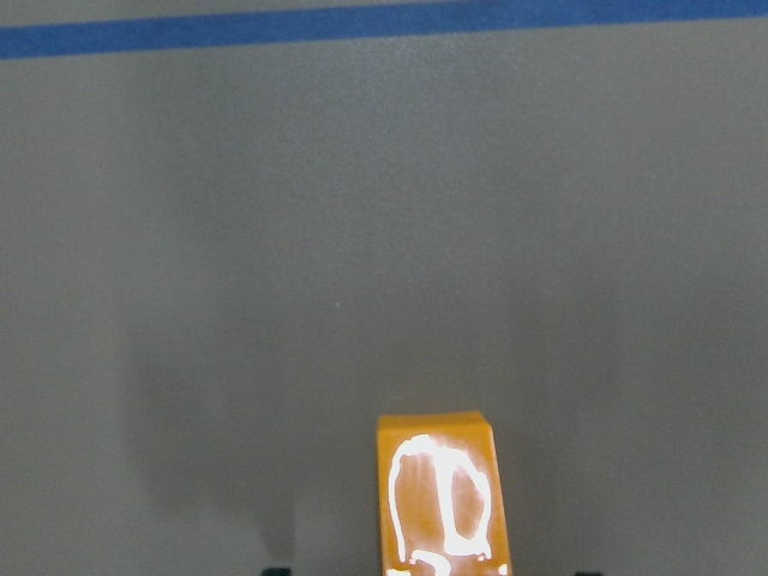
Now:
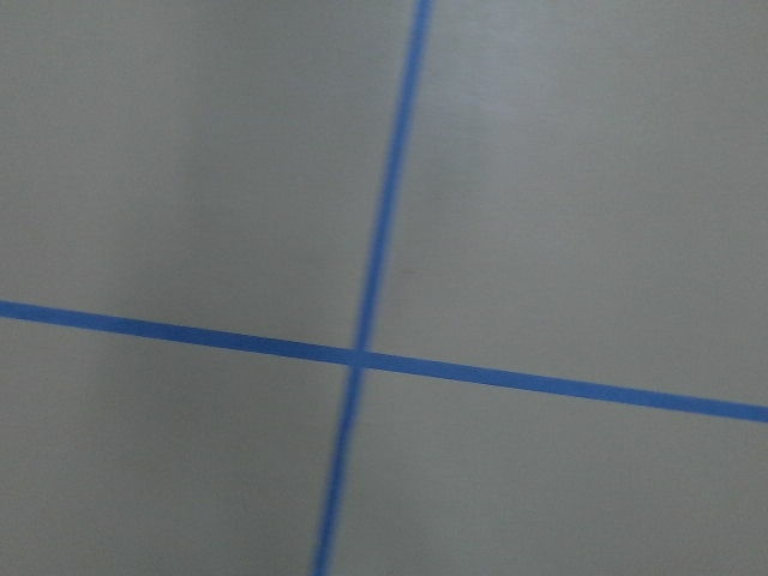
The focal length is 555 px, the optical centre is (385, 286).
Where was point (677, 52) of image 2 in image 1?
out of view
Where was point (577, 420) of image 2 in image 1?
[174, 96]
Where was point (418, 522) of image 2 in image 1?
out of view
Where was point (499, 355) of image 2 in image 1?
out of view
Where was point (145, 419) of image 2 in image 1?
out of view
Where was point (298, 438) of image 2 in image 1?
out of view
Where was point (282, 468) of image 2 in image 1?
out of view
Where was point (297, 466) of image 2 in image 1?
out of view
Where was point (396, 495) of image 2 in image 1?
out of view
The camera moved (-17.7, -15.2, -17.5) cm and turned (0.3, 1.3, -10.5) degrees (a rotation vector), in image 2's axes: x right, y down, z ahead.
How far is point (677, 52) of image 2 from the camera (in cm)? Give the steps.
In image 1: out of view, so can't triangulate
Depth ≈ 35.1 cm
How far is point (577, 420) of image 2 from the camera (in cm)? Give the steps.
In image 1: (174, 96)
Lens distortion: small
With the camera's turn undone = (174, 96) rotated by (-0.3, -1.3, 10.5) degrees = (198, 61)
Shift in x = 198 - 577 = -379 px
Pixels from centre = 198 - 385 = -187 px
Depth = (focal length × move right - pixels from centre × move ahead) / shift = (555 × (-17.7) - (-187) × (-17.5)) / (-379) = (-9823.5 - 3272.5) / (-379) = -13096 / (-379) = 34.6 cm
